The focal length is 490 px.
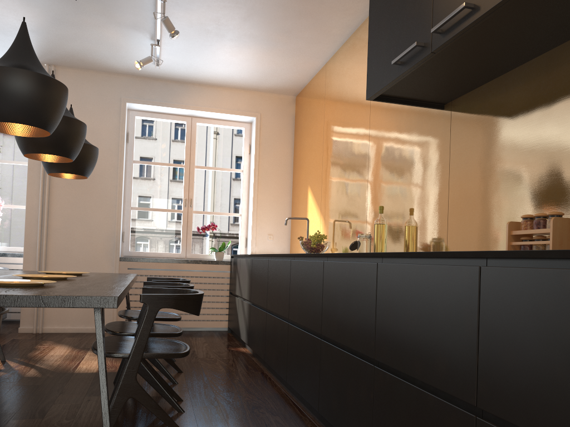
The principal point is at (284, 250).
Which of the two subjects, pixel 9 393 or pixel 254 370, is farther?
pixel 254 370

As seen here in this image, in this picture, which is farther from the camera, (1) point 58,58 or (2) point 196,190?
(2) point 196,190

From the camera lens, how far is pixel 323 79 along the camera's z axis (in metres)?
4.88

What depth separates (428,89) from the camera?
2.55 m

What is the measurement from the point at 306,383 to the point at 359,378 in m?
0.72

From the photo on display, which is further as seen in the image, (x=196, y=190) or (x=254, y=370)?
(x=196, y=190)

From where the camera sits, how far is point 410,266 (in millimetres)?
1684

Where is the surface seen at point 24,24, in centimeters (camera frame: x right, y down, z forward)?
(-123, -107, 233)

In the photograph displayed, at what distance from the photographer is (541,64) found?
208cm

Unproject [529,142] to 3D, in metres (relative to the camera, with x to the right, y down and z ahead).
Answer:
(1.06, -0.47, 2.13)

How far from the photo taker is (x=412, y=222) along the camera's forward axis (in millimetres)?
3078

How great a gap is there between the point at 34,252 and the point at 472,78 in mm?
4503

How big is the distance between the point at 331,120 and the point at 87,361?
296 cm

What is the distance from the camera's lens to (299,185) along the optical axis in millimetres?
5543

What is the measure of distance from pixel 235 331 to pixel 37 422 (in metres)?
2.75

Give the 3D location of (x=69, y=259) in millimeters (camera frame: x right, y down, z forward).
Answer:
(-2262, 94, 5175)

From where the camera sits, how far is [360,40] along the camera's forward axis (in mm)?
3994

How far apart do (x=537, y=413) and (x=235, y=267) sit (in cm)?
426

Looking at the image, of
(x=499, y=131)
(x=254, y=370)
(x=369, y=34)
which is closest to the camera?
(x=499, y=131)

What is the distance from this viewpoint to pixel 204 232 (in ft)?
18.3

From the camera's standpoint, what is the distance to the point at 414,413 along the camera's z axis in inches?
63.8

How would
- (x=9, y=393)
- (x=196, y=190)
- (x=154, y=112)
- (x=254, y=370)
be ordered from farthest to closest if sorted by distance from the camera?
1. (x=196, y=190)
2. (x=154, y=112)
3. (x=254, y=370)
4. (x=9, y=393)

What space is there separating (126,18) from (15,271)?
88.3 inches
